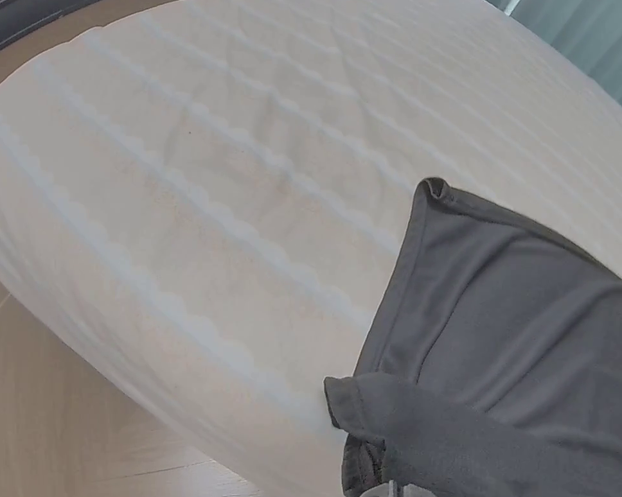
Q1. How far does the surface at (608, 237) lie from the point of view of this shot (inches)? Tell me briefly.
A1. From the viewpoint of this photo, the surface at (608, 237) is 14.7 inches away.

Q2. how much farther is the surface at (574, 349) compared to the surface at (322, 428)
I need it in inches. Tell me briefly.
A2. The surface at (574, 349) sits deeper in the scene than the surface at (322, 428), by 2.1 inches.

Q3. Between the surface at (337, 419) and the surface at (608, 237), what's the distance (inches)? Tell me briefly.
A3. The estimated distance from the surface at (608, 237) to the surface at (337, 419) is 18.7 inches.

